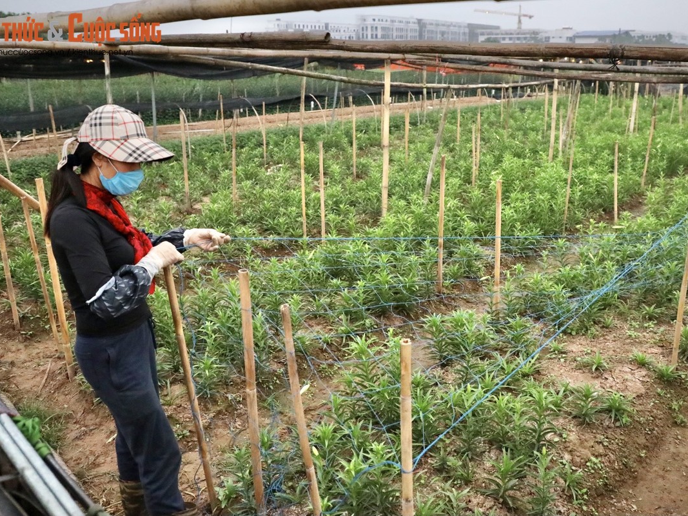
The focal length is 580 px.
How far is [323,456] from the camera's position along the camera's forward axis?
349 centimetres

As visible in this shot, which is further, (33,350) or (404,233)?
(404,233)

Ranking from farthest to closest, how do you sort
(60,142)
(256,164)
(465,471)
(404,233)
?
(60,142)
(256,164)
(404,233)
(465,471)

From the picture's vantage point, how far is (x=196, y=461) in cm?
373

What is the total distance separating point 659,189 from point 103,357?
8.51 metres

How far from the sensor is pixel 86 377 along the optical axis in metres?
2.49

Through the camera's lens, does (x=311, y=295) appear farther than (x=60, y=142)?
No

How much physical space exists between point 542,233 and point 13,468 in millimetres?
6806

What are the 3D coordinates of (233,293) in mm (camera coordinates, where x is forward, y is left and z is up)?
(5191, 993, -314)

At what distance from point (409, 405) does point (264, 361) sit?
2.47m

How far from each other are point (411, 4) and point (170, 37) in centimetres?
251

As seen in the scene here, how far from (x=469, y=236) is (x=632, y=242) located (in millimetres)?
1877

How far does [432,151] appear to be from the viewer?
1204 cm

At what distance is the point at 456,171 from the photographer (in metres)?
9.75

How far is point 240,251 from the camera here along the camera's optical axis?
6.70 m

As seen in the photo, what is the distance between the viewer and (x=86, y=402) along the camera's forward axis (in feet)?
14.0

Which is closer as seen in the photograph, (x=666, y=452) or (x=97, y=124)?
(x=97, y=124)

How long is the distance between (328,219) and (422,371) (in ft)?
10.5

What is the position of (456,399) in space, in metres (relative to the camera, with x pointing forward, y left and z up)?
(3.91, -0.75, -0.94)

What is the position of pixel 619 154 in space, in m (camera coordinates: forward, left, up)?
(10.97, -5.13, 1.93)

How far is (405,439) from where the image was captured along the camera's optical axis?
224cm

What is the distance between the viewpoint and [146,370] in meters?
2.52

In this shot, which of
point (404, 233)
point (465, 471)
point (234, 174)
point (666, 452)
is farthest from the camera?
point (234, 174)
